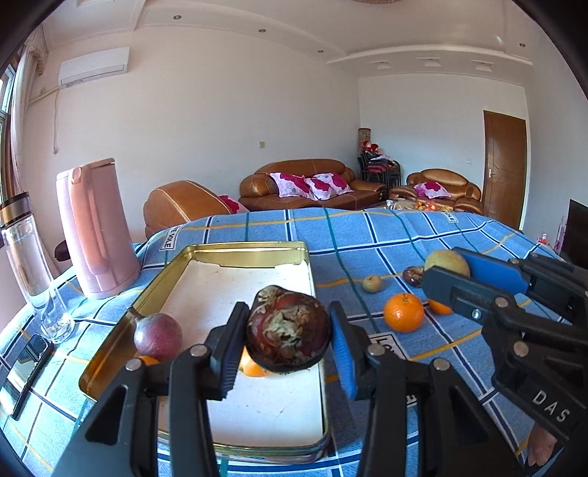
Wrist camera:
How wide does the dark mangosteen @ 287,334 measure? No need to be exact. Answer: approximately 4 centimetres
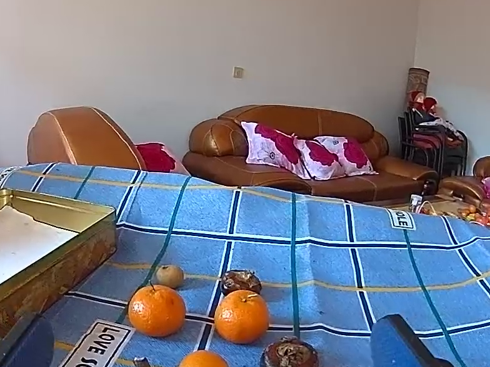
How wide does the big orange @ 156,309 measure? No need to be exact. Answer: approximately 5 centimetres
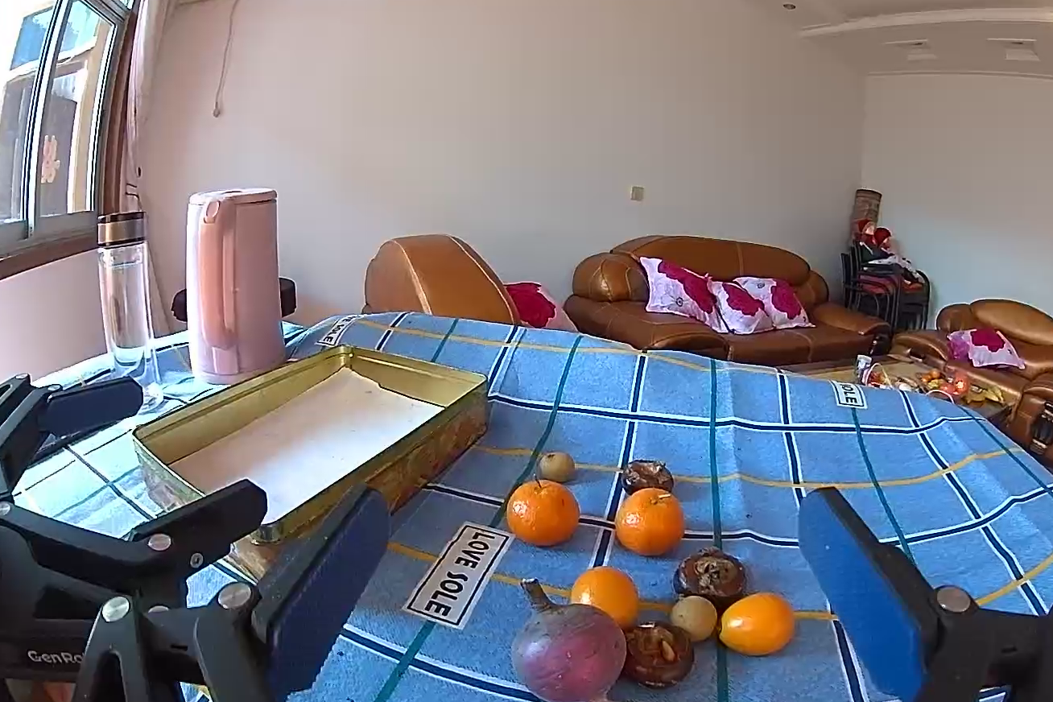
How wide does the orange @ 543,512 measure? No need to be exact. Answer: approximately 5 centimetres
